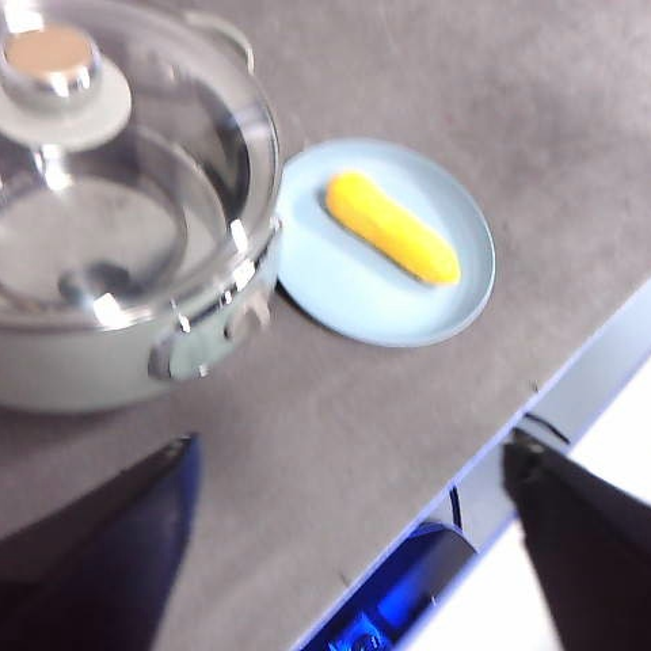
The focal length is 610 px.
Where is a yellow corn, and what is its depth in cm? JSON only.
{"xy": [357, 202], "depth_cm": 49.9}
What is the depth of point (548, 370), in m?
0.51
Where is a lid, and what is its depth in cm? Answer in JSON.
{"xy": [86, 114], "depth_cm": 31.1}
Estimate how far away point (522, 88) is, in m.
0.66
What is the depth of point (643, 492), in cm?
53.3
